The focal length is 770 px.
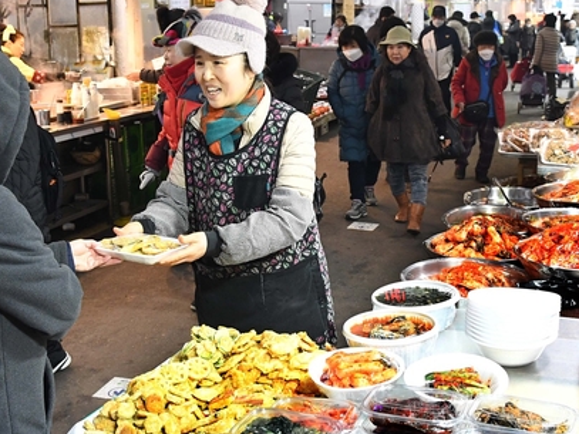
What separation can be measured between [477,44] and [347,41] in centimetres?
230

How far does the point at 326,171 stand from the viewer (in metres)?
11.5

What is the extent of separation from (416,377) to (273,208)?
84 cm

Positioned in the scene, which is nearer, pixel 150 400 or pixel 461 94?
pixel 150 400

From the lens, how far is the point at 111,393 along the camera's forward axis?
2.76 m

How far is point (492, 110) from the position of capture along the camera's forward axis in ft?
32.2

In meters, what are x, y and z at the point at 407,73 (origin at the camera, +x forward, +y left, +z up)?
(7.53, -1.15, 1.40)

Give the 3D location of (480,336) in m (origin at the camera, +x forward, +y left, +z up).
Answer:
(2.53, -0.62, -0.39)

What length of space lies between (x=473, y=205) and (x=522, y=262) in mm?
1556

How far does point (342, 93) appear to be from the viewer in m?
8.38

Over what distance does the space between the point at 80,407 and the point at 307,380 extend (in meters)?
2.58

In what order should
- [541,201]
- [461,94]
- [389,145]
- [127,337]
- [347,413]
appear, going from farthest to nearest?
[461,94] → [389,145] → [127,337] → [541,201] → [347,413]

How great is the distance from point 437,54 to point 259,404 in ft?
31.7

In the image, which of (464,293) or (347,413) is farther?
(464,293)

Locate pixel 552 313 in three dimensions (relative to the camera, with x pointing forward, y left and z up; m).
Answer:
(2.54, -0.86, -0.32)

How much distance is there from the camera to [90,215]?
8.68 m

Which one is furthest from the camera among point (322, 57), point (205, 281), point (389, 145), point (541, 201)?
point (322, 57)

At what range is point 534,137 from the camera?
6.98 metres

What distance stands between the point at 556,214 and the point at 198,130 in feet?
7.60

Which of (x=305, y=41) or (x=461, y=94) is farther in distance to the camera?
(x=305, y=41)

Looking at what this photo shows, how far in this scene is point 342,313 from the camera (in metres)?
6.00

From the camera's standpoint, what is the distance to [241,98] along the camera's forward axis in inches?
116

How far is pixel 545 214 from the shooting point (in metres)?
4.40
